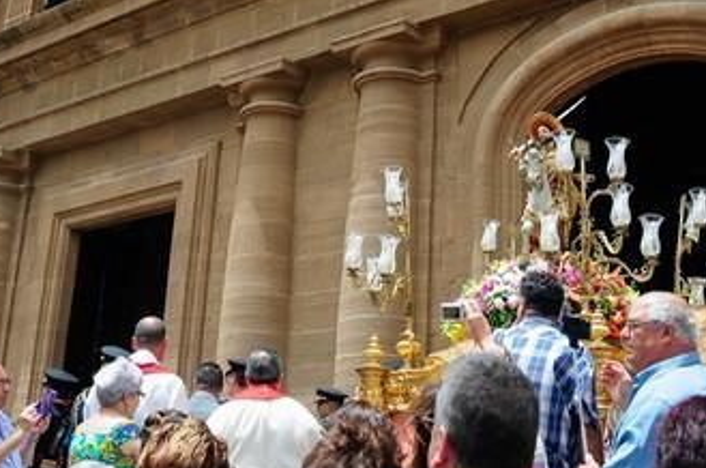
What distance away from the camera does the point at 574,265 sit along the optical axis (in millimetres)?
6944

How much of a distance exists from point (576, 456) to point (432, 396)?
84cm

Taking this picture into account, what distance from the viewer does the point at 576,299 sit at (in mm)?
6688

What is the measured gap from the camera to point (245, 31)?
40.9 feet

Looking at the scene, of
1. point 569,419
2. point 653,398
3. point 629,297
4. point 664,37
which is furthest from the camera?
point 664,37

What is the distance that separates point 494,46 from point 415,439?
727 centimetres

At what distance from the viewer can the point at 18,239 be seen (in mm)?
15456

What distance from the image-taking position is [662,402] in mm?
3411

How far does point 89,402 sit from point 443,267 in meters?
4.64

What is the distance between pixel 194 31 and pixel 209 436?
1034 cm

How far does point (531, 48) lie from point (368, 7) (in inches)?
82.0

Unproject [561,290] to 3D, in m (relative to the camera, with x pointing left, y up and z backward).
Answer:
(-0.95, -0.26, -4.54)

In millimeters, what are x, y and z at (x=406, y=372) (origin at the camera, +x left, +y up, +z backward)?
(-403, -1016, -7513)

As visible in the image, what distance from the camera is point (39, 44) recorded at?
14.9m

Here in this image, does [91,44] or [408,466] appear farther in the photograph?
[91,44]

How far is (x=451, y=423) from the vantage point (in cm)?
256

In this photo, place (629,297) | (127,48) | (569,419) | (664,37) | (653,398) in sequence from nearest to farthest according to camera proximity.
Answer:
(653,398)
(569,419)
(629,297)
(664,37)
(127,48)

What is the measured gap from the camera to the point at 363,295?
1009 centimetres

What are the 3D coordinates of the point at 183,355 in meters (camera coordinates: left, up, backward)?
(1.96, -1.40, -12.19)

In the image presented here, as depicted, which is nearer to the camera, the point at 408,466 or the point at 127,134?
the point at 408,466

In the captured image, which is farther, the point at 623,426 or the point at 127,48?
the point at 127,48

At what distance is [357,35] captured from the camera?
11187 mm

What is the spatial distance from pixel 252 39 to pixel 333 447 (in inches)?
388
